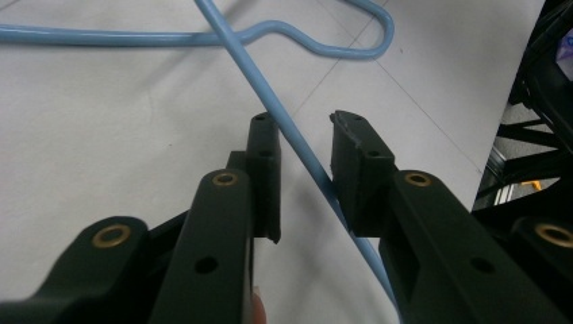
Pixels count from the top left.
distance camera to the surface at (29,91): 89 millimeters
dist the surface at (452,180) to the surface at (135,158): 152 millimeters
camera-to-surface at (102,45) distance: 100 millimeters
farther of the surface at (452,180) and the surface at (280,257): the surface at (452,180)
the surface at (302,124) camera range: 126 millimeters
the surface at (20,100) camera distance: 88 millimeters
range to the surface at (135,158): 97 millimeters
